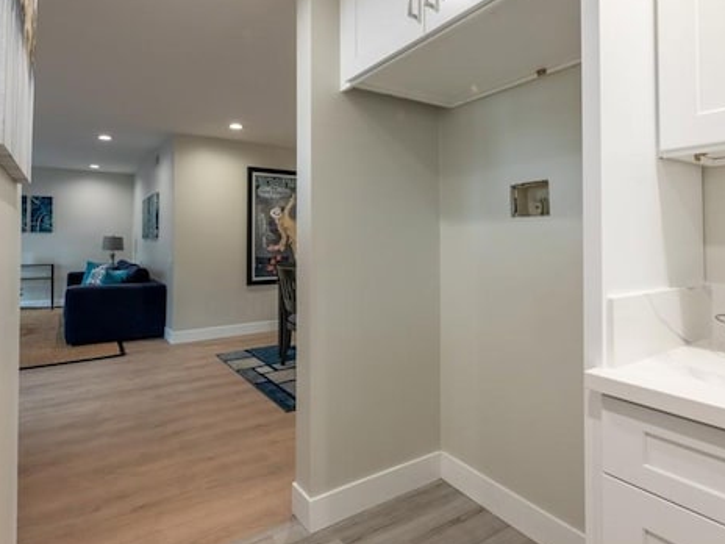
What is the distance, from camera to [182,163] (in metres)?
4.49

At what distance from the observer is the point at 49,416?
2.63m

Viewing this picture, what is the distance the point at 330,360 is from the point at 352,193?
0.72 meters

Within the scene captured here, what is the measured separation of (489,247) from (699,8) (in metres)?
1.02

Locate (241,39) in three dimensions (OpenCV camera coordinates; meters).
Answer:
(-0.75, -1.43, 2.34)

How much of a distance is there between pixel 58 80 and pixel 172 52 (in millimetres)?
1146

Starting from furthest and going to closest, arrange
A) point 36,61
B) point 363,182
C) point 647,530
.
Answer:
1. point 36,61
2. point 363,182
3. point 647,530

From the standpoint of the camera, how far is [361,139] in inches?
69.6

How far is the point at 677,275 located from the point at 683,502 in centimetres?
58

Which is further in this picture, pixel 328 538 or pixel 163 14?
pixel 163 14

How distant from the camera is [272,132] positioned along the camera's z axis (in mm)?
4451

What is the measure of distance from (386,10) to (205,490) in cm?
225

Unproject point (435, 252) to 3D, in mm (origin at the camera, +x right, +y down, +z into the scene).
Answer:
(345, -104, 2066)

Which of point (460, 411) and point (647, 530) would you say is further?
point (460, 411)

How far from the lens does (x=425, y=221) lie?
2.02 m

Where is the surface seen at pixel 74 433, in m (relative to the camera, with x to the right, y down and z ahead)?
(-1.83, 1.02, 2.43)

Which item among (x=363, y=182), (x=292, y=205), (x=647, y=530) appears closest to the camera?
(x=647, y=530)

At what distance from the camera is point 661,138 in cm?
109

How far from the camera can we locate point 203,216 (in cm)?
469

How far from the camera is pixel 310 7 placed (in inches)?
63.0

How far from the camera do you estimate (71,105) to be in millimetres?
3343

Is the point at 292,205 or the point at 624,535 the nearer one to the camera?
the point at 624,535

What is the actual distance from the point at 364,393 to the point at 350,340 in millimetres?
256
